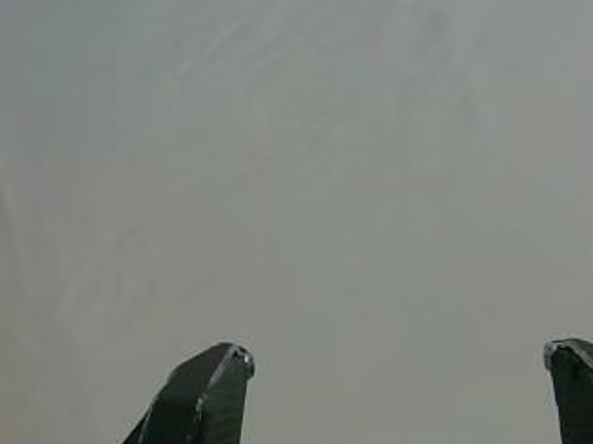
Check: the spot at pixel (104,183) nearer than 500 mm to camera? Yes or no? yes
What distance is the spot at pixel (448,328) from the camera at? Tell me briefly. The depth is 329 mm.
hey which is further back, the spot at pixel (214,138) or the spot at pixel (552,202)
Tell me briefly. My answer is the spot at pixel (214,138).
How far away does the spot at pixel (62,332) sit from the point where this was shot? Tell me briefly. Looks like 379 mm.
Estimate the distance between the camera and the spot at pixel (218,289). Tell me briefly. Close to 369 mm.
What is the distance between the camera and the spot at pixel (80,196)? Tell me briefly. The depth is 424 mm.
